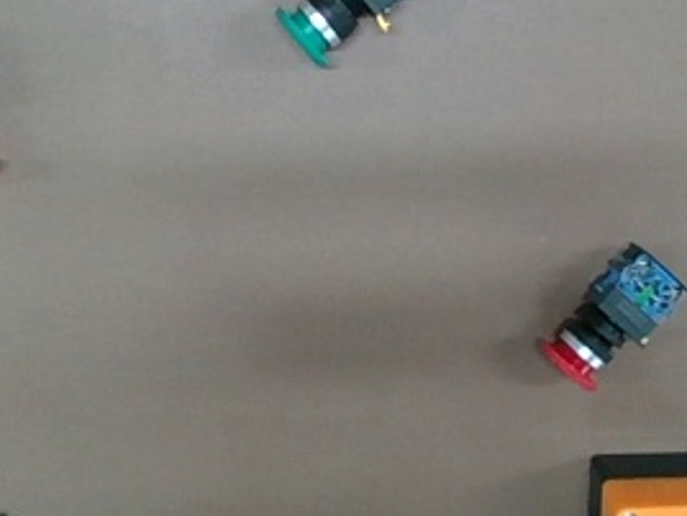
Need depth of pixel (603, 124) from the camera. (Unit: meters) 0.529 m
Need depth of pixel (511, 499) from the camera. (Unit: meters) 0.586 m
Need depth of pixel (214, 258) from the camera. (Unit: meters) 0.552 m
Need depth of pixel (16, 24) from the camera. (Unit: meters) 0.522 m
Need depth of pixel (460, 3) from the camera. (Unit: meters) 0.514 m
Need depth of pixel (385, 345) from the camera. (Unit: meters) 0.563 m
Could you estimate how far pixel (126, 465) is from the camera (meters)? 0.584 m
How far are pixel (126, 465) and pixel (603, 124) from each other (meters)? 0.331 m
